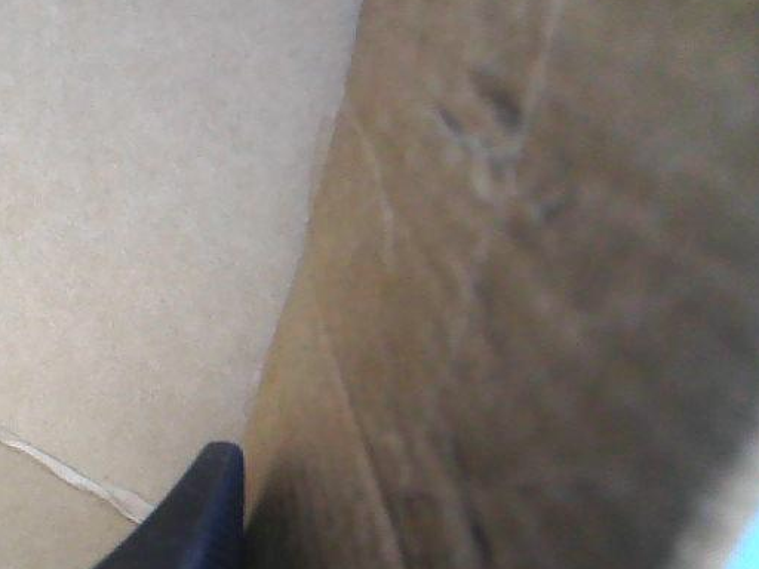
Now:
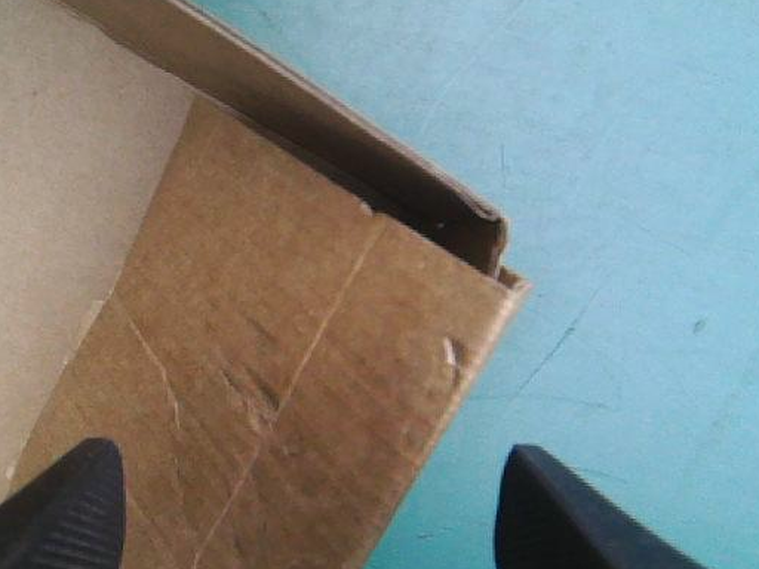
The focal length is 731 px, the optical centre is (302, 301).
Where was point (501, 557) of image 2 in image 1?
on the gripper
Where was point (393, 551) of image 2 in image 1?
out of view
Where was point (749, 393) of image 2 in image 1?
out of view
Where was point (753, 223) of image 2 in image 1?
out of view
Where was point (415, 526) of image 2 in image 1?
out of view
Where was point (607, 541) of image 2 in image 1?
on the gripper
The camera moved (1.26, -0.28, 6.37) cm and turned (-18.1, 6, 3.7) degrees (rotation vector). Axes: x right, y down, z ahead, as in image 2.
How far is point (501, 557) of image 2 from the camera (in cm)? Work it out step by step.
In image 1: it moves with the camera, so can't triangulate
Depth by eye ≈ 11.8 cm
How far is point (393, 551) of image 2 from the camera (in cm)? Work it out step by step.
In image 1: out of view, so can't triangulate
Depth by eye ≈ 24.2 cm
